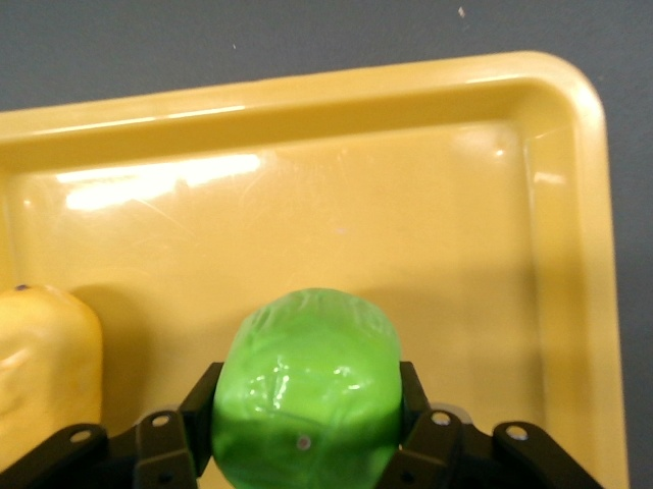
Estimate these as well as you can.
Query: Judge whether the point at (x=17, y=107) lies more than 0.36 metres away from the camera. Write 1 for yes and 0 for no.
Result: 0
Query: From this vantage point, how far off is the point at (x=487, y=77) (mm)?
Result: 183 millimetres
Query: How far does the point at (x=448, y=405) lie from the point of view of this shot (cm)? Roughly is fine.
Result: 21 centimetres
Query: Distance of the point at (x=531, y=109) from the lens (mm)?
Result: 198 millimetres
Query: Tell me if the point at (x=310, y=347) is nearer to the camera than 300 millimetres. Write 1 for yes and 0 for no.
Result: 1
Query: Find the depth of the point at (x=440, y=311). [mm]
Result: 206 millimetres
